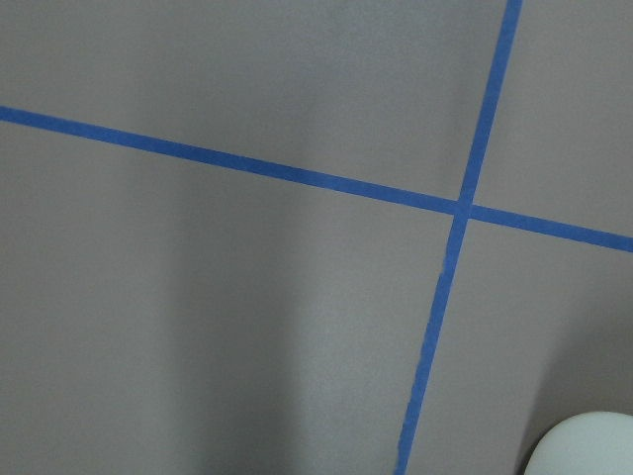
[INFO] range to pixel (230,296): 33 cm.
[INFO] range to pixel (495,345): 33 cm.
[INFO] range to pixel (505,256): 32 cm.
